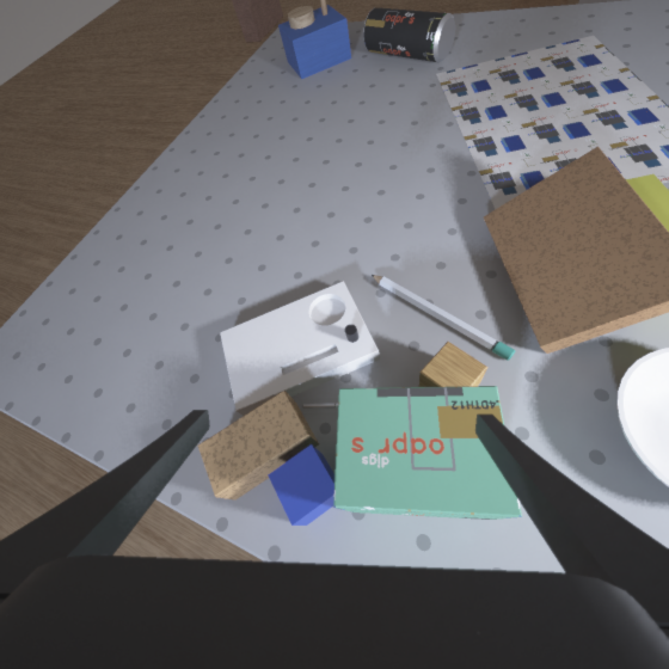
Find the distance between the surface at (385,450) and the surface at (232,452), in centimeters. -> 11.6
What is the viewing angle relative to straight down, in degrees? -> 32
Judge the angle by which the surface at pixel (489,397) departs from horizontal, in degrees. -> 0
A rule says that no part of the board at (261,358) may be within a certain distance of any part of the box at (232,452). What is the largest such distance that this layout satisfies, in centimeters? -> 0.7
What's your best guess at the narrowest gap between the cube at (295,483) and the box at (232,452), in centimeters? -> 0.7
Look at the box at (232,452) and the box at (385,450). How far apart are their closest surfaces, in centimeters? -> 2.7
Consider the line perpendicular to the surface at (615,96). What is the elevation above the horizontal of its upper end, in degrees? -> 90
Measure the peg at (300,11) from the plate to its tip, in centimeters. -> 1.4
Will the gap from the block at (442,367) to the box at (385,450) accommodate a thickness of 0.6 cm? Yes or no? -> No.
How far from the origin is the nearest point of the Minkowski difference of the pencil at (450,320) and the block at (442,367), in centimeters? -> 2.6
